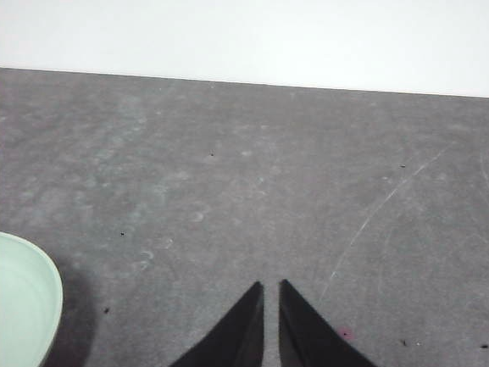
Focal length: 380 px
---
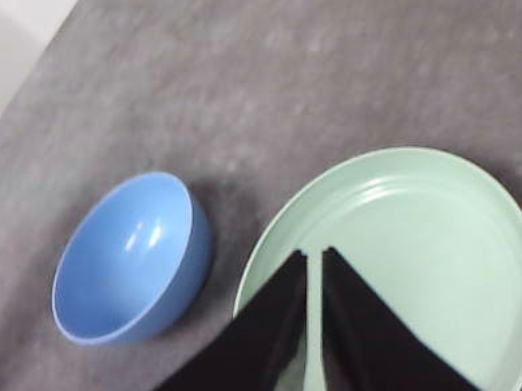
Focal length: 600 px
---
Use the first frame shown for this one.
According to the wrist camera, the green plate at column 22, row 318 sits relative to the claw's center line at 0.084 m down.
